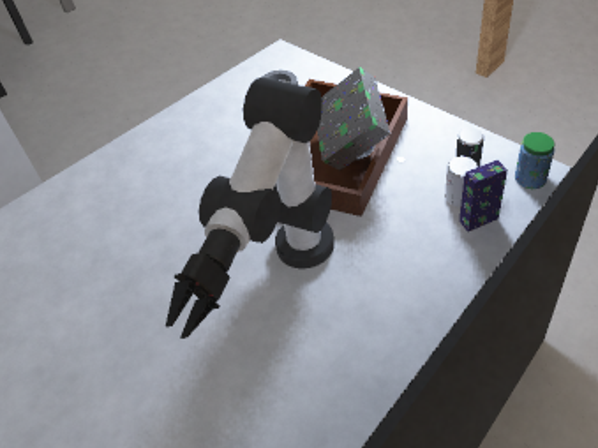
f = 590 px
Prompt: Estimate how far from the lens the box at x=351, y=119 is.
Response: ~144 cm.

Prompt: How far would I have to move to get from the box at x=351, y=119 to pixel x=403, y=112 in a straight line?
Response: ~22 cm.

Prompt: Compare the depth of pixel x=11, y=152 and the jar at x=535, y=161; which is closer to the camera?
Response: The jar at x=535, y=161.

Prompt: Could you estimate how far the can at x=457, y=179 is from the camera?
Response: ~135 cm.

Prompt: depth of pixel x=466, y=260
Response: ~131 cm.

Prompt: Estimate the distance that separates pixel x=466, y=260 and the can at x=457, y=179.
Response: ~19 cm.

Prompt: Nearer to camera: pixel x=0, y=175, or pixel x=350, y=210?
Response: Pixel x=350, y=210.

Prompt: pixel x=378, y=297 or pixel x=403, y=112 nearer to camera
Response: Pixel x=378, y=297.

